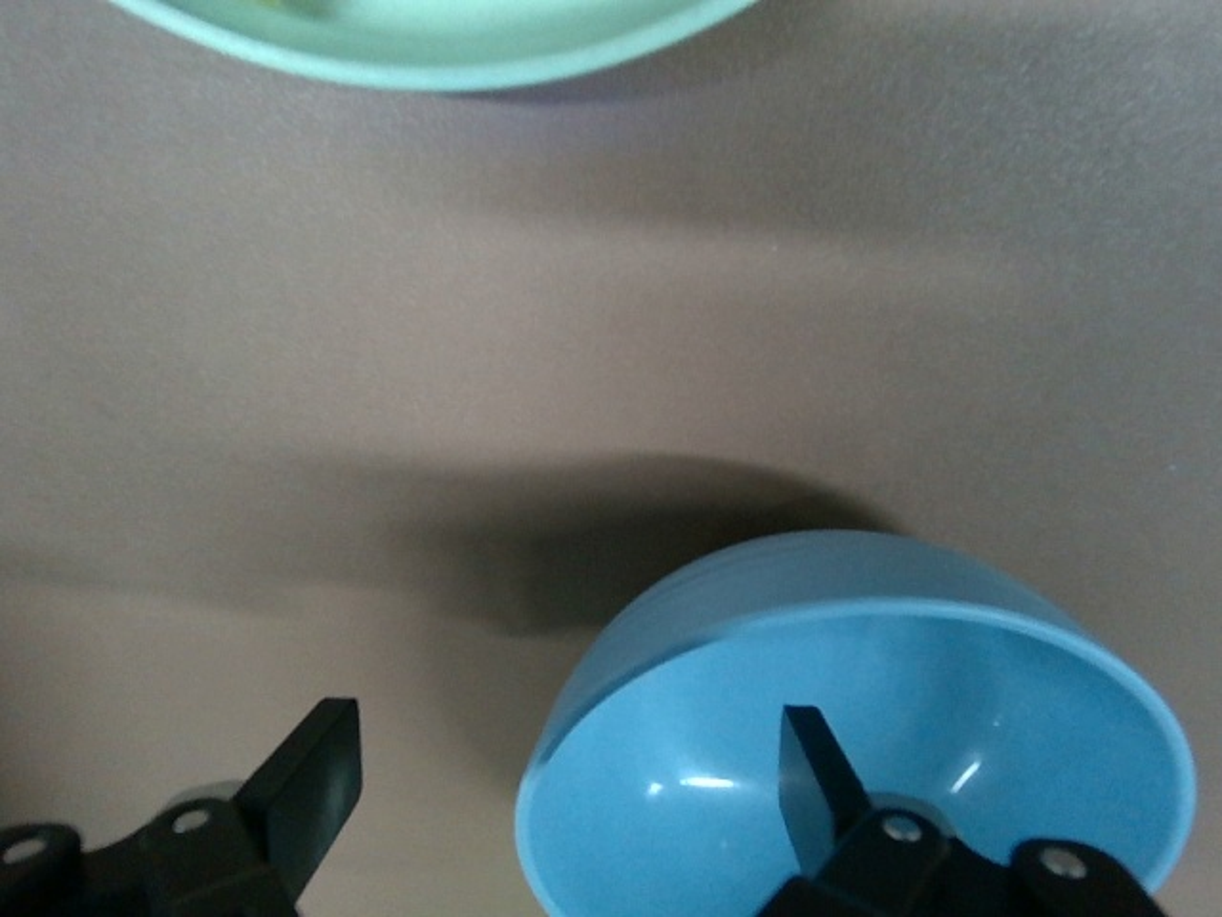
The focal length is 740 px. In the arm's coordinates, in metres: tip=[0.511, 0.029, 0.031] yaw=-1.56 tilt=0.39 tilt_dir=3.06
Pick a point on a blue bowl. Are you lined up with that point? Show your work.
Blue bowl: pixel (969, 702)
Going straight down, the gripper lands at: (583, 632)
Error right in the image ~ 0.099 m
Error up in the image ~ -0.009 m
Image right, in the arm's axes = (cos(yaw), sin(yaw)) = (cos(-1.56), sin(-1.56)) = (0.011, -1.000)
Image up, in the arm's axes = (-sin(yaw), cos(yaw)) = (1.000, 0.011)
Move = error right * image right + error up * image up = 0.099 * (0.011, -1.000) + (-0.009) * (1.000, 0.011) = (-0.008, -0.099) m
New position = tip + move = (0.511, 0.029) + (-0.008, -0.099) = (0.503, -0.070) m
Distance to move = sqrt((-0.008)**2 + (-0.099)**2) = 0.099 m
Lined up (within 0.02 m)? 0.099 >= 0.02, so no
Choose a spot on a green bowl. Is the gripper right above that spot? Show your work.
Green bowl: pixel (440, 46)
Going straight down, the gripper lands at: (583, 632)
Error right in the image ~ -0.017 m
Error up in the image ~ 0.137 m
Image right, in the arm's axes = (cos(yaw), sin(yaw)) = (cos(-1.56), sin(-1.56)) = (0.011, -1.000)
Image up, in the arm's axes = (-sin(yaw), cos(yaw)) = (1.000, 0.011)
Move = error right * image right + error up * image up = -0.017 * (0.011, -1.000) + 0.137 * (1.000, 0.011) = (0.137, 0.019) m
New position = tip + move = (0.511, 0.029) + (0.137, 0.019) = (0.648, 0.048) m
Distance to move = sqrt(0.137**2 + 0.019**2) = 0.138 m
Lined up (within 0.02 m)? 0.138 >= 0.02, so no
